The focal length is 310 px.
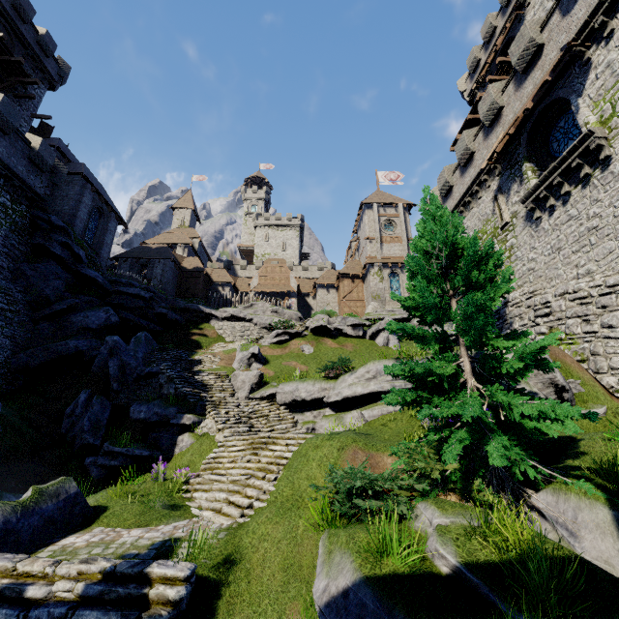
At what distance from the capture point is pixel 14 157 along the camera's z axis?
64.9 ft

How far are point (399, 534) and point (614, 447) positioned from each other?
225 inches

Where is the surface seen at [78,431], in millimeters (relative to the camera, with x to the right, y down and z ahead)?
(-12100, 6418, 16234)

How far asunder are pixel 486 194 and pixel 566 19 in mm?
8182

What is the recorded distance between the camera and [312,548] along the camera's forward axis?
6.29 meters

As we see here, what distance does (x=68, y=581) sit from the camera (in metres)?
5.18

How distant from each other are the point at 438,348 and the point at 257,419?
393 inches

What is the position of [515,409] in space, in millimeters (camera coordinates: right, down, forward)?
(4018, 1957, 6051)

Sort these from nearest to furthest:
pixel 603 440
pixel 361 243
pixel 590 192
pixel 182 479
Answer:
pixel 603 440 < pixel 182 479 < pixel 590 192 < pixel 361 243

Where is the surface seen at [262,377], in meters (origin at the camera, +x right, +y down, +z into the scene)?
(-2.73, 3.97, 18.00)

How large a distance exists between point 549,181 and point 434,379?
42.3ft

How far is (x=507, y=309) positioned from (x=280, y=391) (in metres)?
12.9

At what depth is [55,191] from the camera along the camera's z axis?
22.9 metres

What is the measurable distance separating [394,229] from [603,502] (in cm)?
3753

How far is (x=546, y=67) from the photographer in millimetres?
14391

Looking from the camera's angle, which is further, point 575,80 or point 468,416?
point 575,80

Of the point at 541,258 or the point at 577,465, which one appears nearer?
the point at 577,465

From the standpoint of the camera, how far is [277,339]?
2478cm

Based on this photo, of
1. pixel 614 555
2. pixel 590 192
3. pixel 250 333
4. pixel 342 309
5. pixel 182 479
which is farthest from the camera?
pixel 342 309

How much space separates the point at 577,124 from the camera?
46.3ft

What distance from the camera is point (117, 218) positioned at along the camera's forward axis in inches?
1206

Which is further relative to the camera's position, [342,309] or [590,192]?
[342,309]

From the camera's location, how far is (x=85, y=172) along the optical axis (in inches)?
1053
